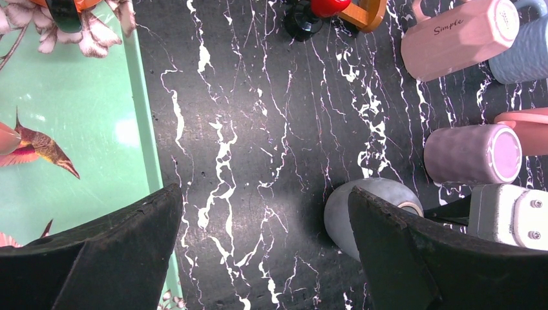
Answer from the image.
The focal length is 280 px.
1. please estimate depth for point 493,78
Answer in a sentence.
In camera coordinates, point 493,78 has a depth of 500 mm.
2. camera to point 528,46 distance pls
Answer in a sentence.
Point 528,46 lies at roughly 440 mm from the camera.
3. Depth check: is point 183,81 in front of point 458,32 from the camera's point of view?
Yes
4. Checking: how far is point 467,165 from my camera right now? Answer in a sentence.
The depth at point 467,165 is 363 mm.
